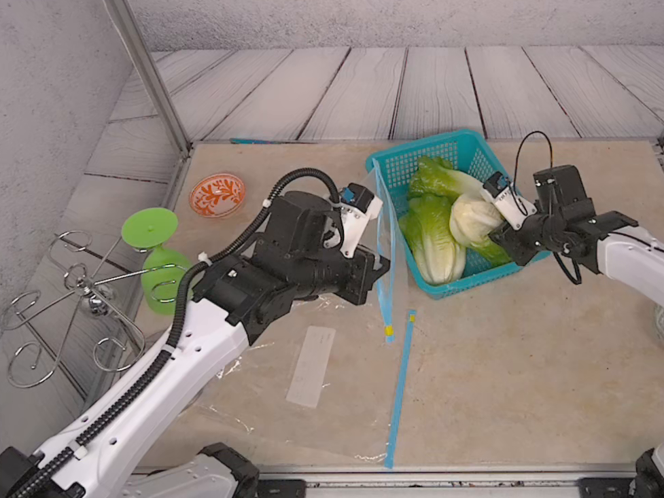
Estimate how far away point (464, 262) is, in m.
0.974
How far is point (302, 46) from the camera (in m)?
1.083
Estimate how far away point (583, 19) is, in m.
1.034
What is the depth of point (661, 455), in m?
0.641
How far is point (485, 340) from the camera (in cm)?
91.9
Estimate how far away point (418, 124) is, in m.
1.233
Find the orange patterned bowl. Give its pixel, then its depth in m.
(215, 195), 1.100 m
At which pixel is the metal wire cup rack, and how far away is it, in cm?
(89, 284), 64.7 cm
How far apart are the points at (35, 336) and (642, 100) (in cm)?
126.1
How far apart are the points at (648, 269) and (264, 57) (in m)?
0.856
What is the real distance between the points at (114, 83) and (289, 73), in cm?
34.3
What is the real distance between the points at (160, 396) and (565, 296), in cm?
74.4
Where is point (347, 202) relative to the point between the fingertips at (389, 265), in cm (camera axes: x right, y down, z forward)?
-5.2, -9.5, -8.3
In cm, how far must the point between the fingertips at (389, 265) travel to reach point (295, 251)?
20.1
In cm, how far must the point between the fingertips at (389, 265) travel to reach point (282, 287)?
22.7
